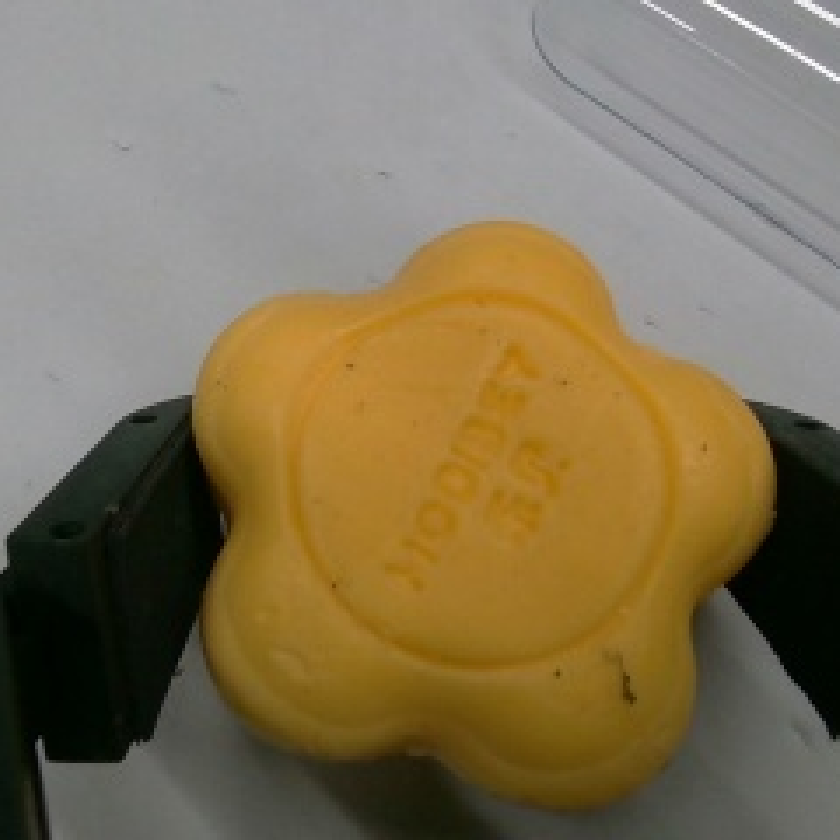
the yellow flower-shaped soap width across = 53 mm
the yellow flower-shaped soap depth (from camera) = 77 mm
